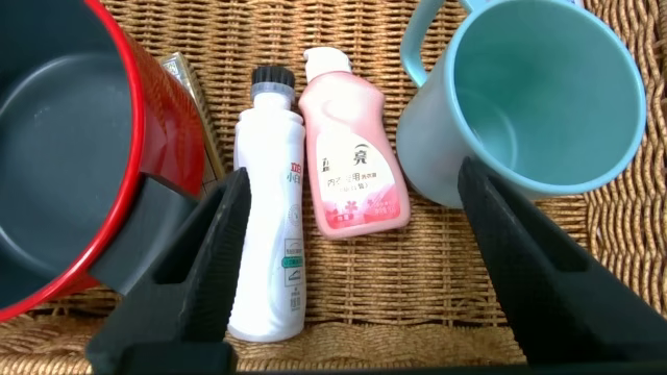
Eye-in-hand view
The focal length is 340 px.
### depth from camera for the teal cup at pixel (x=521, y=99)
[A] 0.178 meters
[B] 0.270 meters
A

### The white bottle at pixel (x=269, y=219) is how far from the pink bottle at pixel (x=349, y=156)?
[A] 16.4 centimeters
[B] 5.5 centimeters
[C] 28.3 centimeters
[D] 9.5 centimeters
B

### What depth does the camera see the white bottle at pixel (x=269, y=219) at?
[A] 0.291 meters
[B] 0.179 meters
B

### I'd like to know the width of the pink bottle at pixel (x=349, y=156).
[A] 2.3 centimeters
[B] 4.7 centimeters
B

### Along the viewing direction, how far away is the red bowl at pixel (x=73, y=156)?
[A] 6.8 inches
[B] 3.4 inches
A

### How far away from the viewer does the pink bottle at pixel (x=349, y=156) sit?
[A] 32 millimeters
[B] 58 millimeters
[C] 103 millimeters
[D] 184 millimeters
D

